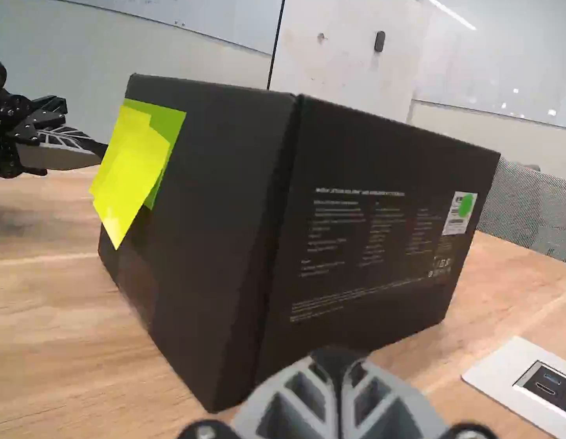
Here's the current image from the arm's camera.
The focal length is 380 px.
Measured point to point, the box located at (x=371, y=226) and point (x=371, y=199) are 1.7 centimeters apart.
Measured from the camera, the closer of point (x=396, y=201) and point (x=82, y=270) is point (x=396, y=201).
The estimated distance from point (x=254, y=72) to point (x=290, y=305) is 229.0 centimeters.
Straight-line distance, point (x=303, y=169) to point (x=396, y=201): 7.5 centimeters.
